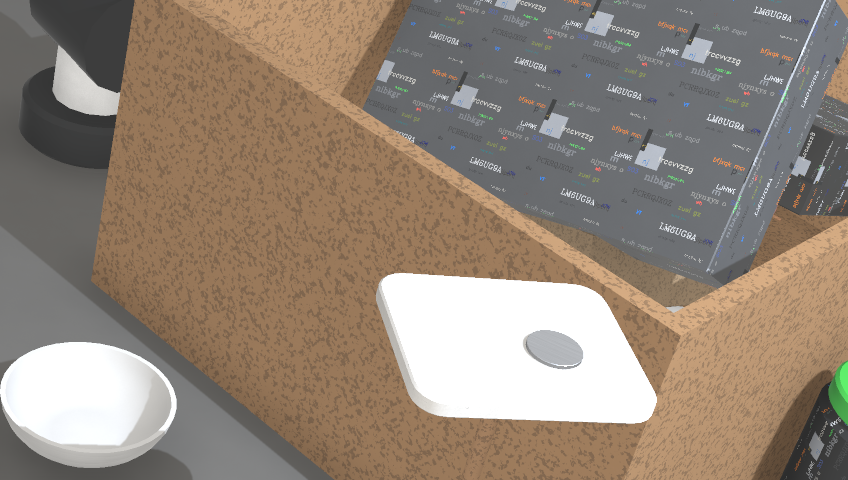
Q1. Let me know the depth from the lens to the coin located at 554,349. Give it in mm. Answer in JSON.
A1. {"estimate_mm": 685}

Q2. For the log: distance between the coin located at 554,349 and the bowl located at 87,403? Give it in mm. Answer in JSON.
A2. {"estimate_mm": 373}

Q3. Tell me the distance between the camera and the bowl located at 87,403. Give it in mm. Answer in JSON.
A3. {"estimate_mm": 953}

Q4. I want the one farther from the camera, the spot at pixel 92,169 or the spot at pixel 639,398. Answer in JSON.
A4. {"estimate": "spot at pixel 92,169"}

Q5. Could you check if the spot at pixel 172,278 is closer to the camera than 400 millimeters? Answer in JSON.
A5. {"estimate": false}

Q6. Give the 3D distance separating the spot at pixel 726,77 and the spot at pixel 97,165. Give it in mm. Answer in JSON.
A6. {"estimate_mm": 467}

